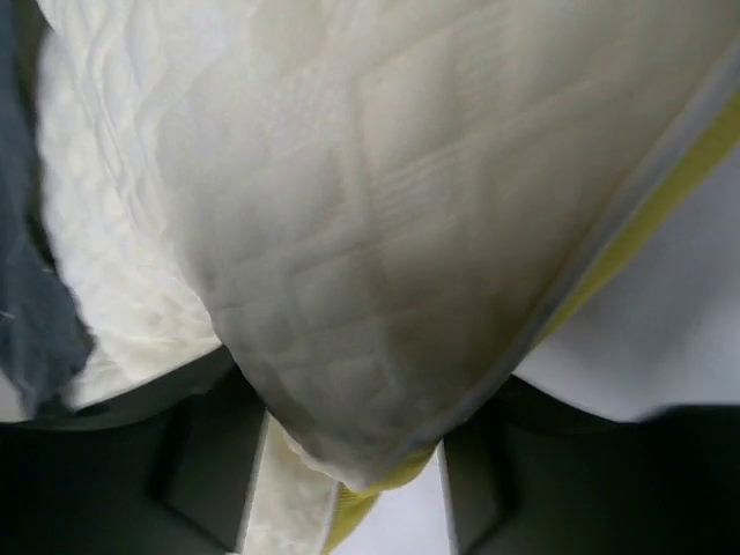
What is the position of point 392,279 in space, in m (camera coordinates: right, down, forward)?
(0.004, 0.000, 0.085)

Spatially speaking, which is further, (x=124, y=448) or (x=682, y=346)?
(x=682, y=346)

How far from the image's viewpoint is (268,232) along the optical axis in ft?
0.302

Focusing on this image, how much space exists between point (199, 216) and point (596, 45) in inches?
3.25

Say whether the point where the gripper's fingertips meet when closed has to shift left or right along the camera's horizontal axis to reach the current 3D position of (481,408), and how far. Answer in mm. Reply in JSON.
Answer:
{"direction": "right", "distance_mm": 27}

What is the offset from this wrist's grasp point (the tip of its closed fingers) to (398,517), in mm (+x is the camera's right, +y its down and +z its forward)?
(21, 112, 97)

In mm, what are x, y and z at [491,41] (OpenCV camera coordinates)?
(20, -39, 74)

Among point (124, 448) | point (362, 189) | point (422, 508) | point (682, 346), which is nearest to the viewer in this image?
point (124, 448)

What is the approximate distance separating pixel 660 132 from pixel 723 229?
45 millimetres

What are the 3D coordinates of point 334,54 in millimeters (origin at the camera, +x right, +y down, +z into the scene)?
(-6, -40, 80)

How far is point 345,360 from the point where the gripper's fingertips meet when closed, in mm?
57

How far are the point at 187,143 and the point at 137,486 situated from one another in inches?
2.72

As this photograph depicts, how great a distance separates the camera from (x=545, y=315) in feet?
0.275

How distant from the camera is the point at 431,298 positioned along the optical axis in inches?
3.35

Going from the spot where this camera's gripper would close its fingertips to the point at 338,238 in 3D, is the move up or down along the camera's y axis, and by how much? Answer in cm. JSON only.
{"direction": "up", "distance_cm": 2.5}

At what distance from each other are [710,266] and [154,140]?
0.136m

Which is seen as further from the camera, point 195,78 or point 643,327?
point 643,327

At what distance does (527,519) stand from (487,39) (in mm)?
74

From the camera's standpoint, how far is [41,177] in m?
0.225

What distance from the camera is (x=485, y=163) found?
0.079 meters

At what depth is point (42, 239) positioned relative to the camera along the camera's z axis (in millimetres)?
241

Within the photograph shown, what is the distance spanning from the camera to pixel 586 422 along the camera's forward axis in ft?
0.224

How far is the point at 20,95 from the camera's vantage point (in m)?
0.207

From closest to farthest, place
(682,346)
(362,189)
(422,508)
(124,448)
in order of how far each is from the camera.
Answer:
(124,448)
(362,189)
(682,346)
(422,508)

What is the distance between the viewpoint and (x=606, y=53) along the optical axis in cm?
7.2
